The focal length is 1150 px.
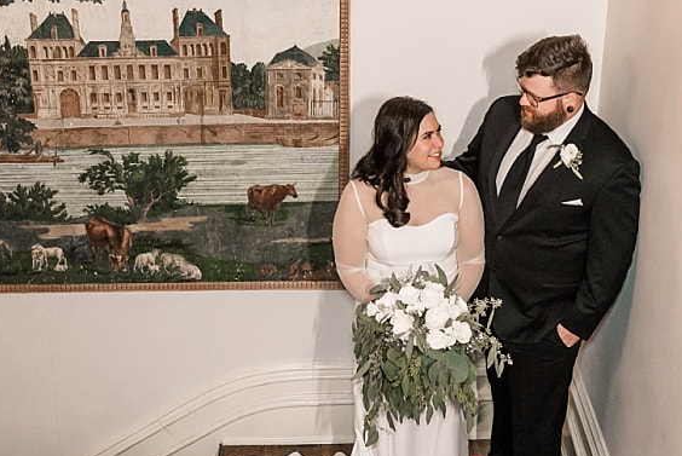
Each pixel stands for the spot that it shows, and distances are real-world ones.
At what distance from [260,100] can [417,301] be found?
131 cm

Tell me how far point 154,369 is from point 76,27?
1707 millimetres

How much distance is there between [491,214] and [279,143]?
104cm

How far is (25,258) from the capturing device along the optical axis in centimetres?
514

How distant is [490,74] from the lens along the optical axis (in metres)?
4.92

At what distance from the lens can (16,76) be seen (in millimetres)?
4762

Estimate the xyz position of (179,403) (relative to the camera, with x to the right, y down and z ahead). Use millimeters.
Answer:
(-782, 849, 5535)

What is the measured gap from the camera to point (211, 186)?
5.04m

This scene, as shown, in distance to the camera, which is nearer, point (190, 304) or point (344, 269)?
point (344, 269)

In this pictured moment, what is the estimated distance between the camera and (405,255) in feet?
14.0

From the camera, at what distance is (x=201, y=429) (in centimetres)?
557

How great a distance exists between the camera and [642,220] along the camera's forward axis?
420 centimetres

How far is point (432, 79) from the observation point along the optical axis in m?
4.92

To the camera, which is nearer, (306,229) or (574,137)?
(574,137)

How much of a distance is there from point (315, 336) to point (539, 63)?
1.95m

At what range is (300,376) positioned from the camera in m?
5.48

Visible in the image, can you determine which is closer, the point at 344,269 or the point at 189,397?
the point at 344,269

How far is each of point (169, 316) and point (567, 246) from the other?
79.3 inches

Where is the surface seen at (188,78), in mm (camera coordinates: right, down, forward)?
(-648, -635, 4830)

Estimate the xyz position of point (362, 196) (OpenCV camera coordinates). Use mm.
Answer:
(76, -115, 4232)

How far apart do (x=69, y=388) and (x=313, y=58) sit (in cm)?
202
